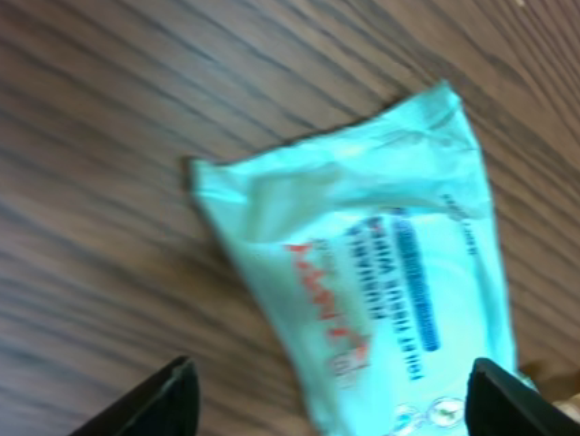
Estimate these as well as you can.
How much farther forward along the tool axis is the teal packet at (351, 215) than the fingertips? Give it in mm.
43 mm in the pointing direction.

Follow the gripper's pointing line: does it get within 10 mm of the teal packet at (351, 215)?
no

